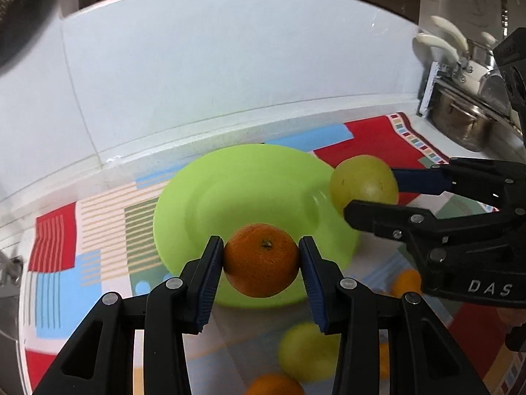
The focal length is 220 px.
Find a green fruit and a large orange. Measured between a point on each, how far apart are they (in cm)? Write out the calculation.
Green fruit: at (306, 354), depth ≈ 10.6 cm
Large orange: at (260, 255), depth ≈ 9.8 cm
Offset across the image ≈ 7.8 cm
Depth offset = 10.6 - 9.8 = 0.8 cm
Straight-line distance = sqrt(offset across the image^2 + depth offset^2) = sqrt(7.8^2 + 0.8^2) = 7.8 cm
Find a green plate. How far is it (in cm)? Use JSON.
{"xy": [231, 188], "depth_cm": 26.5}
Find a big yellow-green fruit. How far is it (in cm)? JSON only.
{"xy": [361, 178], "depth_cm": 13.1}
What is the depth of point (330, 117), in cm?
36.1
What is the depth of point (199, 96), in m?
0.26
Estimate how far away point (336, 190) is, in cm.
14.5
